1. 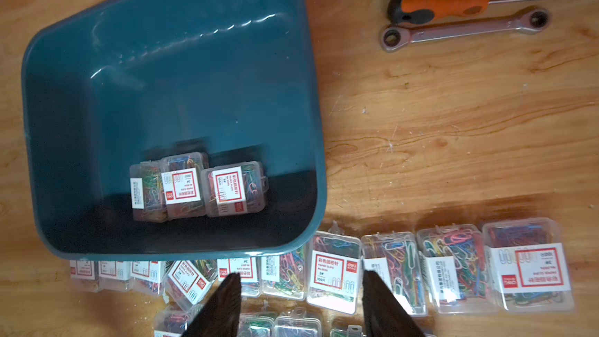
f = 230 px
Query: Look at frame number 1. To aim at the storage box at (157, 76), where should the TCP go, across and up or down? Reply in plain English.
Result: It needs 19.6 cm to the left and 3.4 cm up.
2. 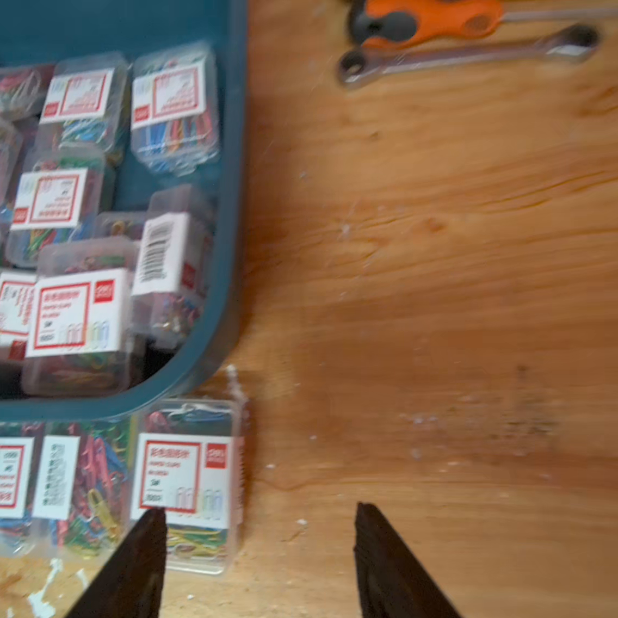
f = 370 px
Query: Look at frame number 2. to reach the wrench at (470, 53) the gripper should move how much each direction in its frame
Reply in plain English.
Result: That's 11.9 cm to the right, 12.2 cm up and 19.4 cm forward.
